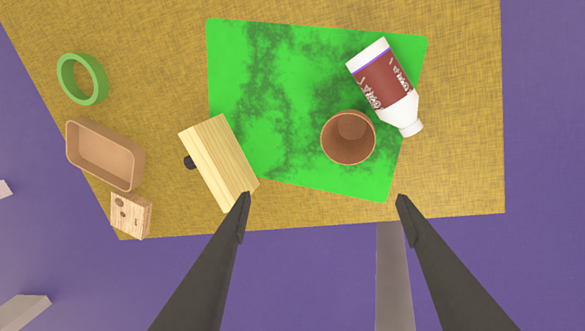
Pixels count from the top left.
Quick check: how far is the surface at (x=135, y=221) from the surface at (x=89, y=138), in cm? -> Approx. 20.6 centimeters.
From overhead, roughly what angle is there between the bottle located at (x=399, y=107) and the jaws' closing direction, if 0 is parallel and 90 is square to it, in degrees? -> Approx. 54 deg.
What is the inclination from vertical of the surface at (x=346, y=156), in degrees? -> Approx. 6 deg.
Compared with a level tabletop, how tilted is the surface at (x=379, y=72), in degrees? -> Approx. 8 deg.
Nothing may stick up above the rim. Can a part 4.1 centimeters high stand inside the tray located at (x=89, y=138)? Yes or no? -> No.
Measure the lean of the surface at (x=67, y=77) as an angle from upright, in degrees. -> Approx. 0 deg.
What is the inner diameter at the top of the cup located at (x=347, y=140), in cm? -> Approx. 7.2 centimeters.
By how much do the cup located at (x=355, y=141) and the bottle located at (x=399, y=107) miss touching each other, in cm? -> Approx. 1.2 centimeters.
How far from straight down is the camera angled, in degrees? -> Approx. 28 deg.
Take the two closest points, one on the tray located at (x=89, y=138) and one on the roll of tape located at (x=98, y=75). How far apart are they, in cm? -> Approx. 3.9 centimeters.
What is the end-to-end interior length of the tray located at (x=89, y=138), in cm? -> Approx. 16.2 centimeters.
